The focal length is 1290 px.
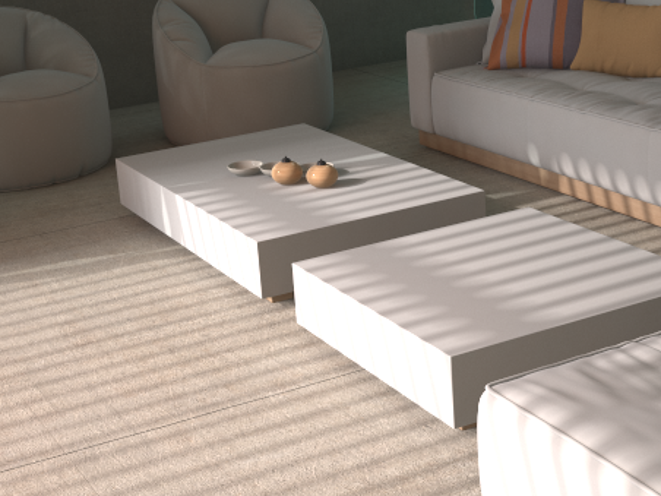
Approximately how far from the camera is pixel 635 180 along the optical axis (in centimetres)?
484

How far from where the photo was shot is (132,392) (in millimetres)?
3783

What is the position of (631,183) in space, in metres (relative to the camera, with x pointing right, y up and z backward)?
(1.13, 0.24, -4.87)

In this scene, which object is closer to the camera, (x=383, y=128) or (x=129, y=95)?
(x=383, y=128)

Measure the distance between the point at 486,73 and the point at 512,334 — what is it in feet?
8.72

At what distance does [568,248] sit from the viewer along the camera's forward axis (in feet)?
13.0

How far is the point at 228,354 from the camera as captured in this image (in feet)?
13.1

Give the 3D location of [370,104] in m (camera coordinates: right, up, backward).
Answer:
(0.23, 0.81, -7.27)

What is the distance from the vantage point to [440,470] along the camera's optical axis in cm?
322

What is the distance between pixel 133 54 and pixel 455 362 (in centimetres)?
483

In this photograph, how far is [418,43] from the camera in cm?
601

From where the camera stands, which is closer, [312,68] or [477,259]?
[477,259]

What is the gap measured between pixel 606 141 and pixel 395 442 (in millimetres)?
2013

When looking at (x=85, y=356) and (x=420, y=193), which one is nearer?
(x=85, y=356)

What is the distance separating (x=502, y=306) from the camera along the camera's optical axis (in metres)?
3.55

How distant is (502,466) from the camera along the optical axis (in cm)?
270

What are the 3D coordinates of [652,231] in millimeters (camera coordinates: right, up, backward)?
(1198, 62, -4830)

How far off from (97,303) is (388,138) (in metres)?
2.39

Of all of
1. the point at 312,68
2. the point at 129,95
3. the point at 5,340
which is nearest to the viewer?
the point at 5,340

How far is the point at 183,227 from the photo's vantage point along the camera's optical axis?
485 centimetres

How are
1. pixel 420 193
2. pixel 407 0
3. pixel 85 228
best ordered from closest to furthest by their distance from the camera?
pixel 420 193 → pixel 85 228 → pixel 407 0

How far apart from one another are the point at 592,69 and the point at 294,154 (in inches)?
55.3

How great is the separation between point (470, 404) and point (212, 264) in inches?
62.2
